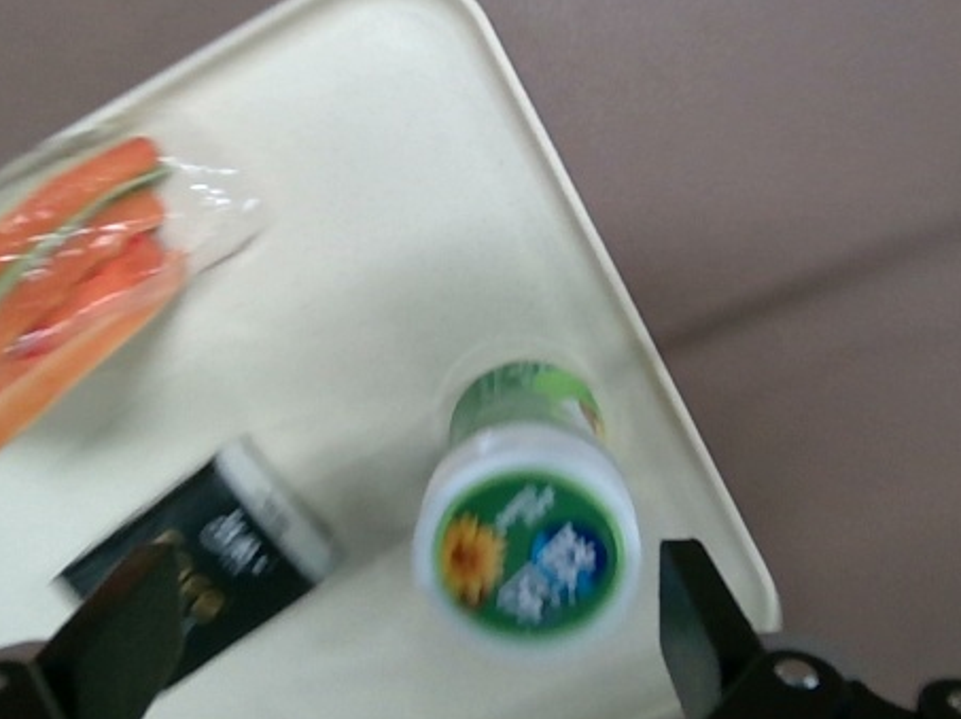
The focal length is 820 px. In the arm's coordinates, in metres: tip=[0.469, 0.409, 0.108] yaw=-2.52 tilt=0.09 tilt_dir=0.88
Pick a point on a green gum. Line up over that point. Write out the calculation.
Green gum: pixel (525, 529)
Spot straight below the gripper: (453, 468)
Error right in the picture ≈ 0.016 m
Error up in the picture ≈ -0.013 m
Picture right, in the arm's axes = (cos(yaw), sin(yaw)) = (cos(-2.52), sin(-2.52)) = (-0.813, -0.582)
Picture up, in the arm's axes = (-sin(yaw), cos(yaw)) = (0.582, -0.813)
Move = error right · picture right + error up · picture up = 0.016 · (-0.813, -0.582) + (-0.013) · (0.582, -0.813) = (-0.021, 0.001) m
New position = tip + move = (0.469, 0.409) + (-0.021, 0.001) = (0.448, 0.410) m
Distance to move = √((-0.021)² + 0.001²) = 0.021 m
Lined up to begin with (within 0.02 m)? 0.021 ≥ 0.02, so no
